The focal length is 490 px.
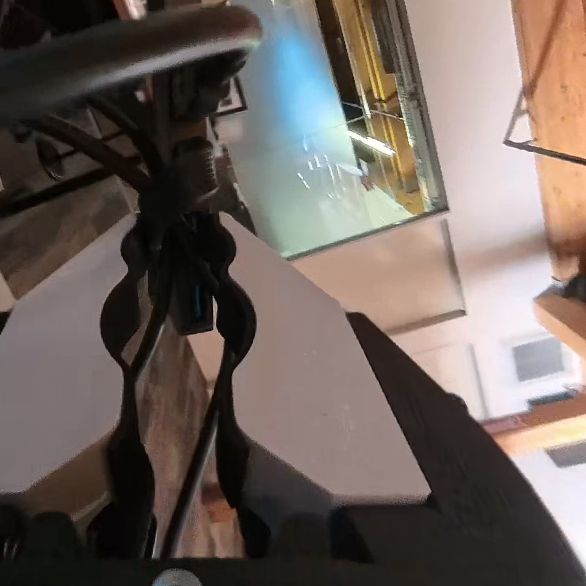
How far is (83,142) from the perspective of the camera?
11.5cm

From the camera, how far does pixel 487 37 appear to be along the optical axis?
3705mm

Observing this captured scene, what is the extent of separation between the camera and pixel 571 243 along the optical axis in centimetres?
437.6

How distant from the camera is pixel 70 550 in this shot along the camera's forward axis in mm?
54

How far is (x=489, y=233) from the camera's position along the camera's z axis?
4.367 meters

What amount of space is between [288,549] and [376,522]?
13mm

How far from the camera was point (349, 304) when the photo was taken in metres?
4.527

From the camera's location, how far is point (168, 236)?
125mm

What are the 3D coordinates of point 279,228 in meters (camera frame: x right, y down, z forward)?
(-0.181, -0.561, 4.185)

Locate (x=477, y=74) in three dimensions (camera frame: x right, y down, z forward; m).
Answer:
(1.234, -1.591, 3.807)

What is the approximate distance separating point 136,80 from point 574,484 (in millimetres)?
5408

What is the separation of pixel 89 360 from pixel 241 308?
3.2 cm

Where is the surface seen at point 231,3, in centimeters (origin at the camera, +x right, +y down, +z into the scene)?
(-47.3, -208.6, 335.2)

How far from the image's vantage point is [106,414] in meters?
0.071

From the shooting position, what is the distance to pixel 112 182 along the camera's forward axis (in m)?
3.608
